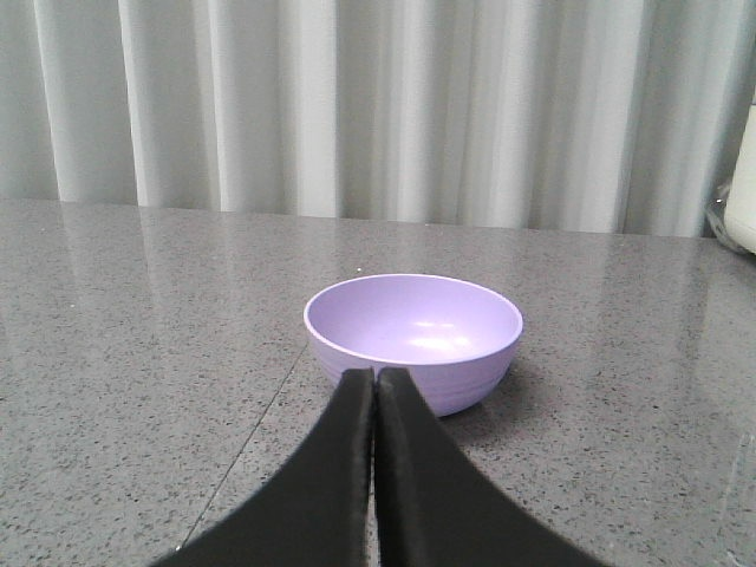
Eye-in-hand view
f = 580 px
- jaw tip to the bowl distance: 11.6 inches
